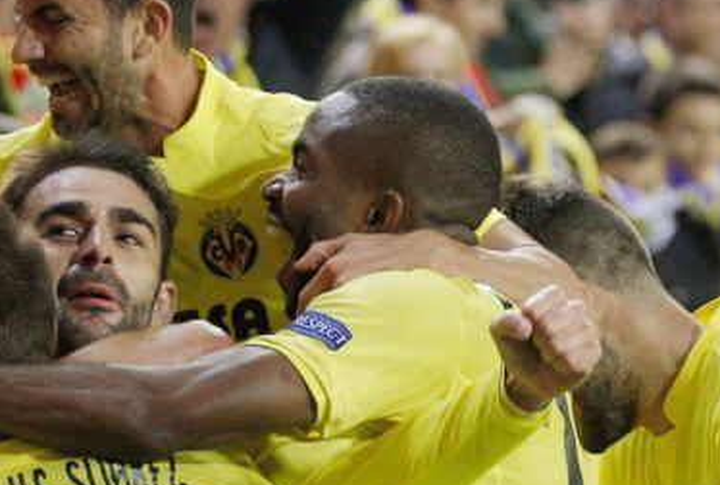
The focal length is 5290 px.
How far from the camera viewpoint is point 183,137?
9695mm

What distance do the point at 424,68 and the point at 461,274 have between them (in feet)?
20.7

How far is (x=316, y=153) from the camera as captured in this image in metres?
8.58

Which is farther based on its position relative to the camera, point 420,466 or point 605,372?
point 605,372

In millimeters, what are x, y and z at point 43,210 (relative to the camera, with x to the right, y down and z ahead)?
(-512, -51, 8546)

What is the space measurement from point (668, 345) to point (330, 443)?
57.6 inches

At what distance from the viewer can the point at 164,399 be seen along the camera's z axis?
24.4 ft

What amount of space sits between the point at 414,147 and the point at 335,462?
0.75 m

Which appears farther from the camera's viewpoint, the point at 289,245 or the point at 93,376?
the point at 289,245

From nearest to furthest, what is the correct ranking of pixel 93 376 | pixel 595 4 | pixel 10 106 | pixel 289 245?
1. pixel 93 376
2. pixel 289 245
3. pixel 10 106
4. pixel 595 4

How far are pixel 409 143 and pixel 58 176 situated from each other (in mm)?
632

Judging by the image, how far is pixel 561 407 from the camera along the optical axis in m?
8.20

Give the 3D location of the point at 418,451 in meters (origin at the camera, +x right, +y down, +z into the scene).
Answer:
(0.08, 0.30, 7.57)

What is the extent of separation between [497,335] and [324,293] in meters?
0.90

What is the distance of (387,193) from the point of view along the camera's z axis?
8.44 m

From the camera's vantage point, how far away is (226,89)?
32.7 feet

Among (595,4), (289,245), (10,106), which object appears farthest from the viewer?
(595,4)

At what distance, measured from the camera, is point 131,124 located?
9732 millimetres

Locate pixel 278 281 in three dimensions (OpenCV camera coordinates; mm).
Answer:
(-140, 68, 9078)

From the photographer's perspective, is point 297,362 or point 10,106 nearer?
point 297,362

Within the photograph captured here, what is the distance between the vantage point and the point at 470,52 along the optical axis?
56.8 ft

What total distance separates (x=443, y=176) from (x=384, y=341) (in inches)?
31.8

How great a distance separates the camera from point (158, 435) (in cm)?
738
